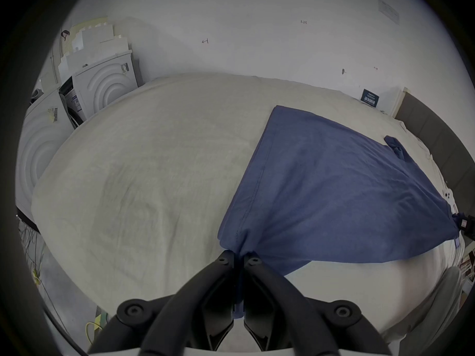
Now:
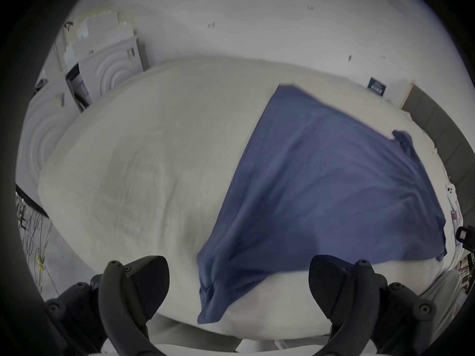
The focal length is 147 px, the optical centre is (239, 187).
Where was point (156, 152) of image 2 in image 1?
[151, 186]
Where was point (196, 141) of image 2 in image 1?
[194, 174]
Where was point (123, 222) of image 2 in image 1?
[122, 264]
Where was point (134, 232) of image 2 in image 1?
[135, 276]
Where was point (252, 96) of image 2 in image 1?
[249, 119]
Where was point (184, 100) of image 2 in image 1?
[178, 124]
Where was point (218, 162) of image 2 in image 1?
[220, 200]
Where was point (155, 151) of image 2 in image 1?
[150, 185]
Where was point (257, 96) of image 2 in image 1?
[254, 119]
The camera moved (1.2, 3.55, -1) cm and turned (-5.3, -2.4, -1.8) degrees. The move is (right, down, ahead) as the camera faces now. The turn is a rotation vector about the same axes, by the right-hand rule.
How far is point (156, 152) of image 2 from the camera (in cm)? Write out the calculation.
Same point in image 1: (151, 186)
Lens distortion: too large to triangulate
Estimated depth: about 23.0 cm
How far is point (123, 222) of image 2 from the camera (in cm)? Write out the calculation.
Same point in image 1: (122, 264)
Lens distortion: too large to triangulate
Estimated depth: about 16.5 cm
